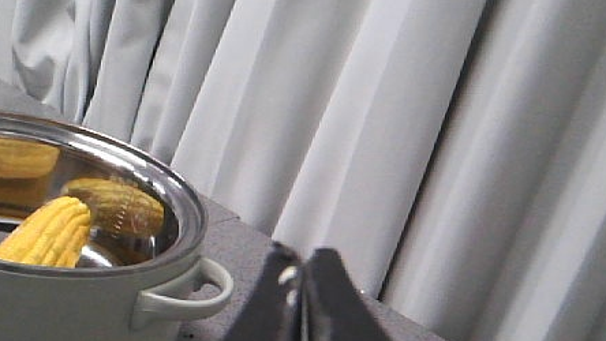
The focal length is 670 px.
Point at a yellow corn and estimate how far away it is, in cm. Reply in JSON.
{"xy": [126, 210], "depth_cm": 54.0}
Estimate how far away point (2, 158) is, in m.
0.527
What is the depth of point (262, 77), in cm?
81.5
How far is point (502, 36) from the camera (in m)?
0.708
